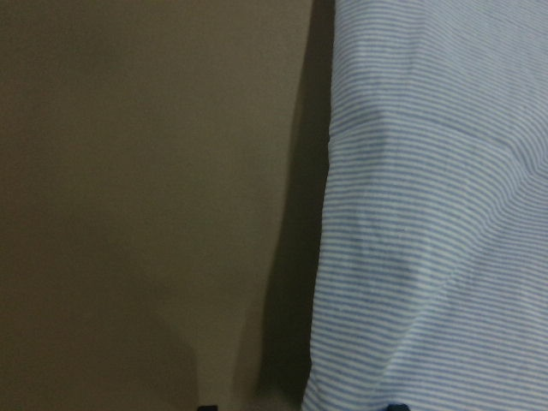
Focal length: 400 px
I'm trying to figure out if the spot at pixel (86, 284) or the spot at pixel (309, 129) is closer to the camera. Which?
It looks like the spot at pixel (86, 284) is nearer.

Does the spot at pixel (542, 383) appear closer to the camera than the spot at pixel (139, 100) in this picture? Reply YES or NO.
NO

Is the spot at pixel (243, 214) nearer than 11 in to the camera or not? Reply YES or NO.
YES

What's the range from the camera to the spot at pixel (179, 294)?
The camera is 6.4 in from the spot at pixel (179, 294).

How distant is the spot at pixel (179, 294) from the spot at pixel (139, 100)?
Roughly 3.2 in in a straight line.

